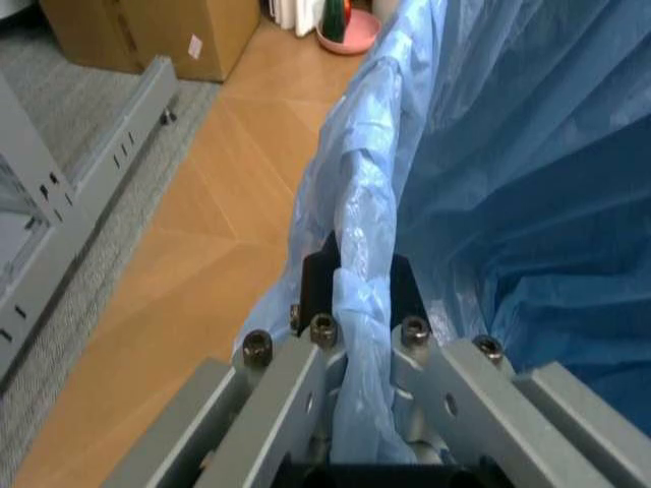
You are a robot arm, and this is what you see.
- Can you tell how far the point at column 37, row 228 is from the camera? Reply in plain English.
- Looking through the camera, the point at column 37, row 228 is about 20.7 inches away.
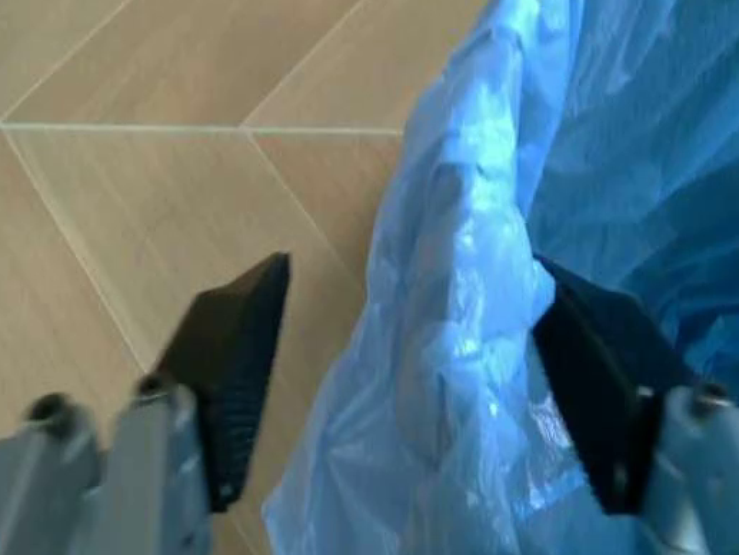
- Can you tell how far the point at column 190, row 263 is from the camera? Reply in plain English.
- Looking through the camera, the point at column 190, row 263 is about 12.8 inches away.
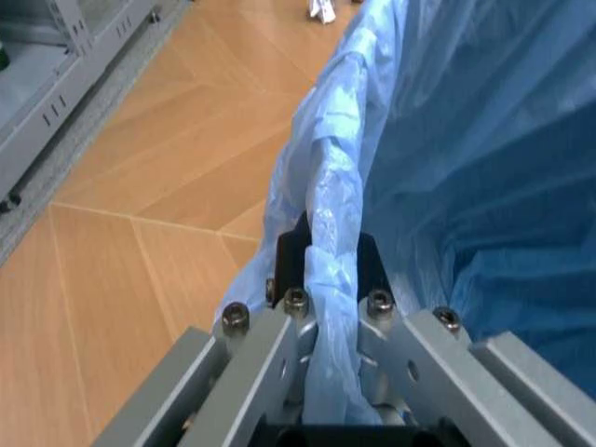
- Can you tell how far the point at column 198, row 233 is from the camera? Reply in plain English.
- Looking through the camera, the point at column 198, row 233 is about 23.8 inches away.
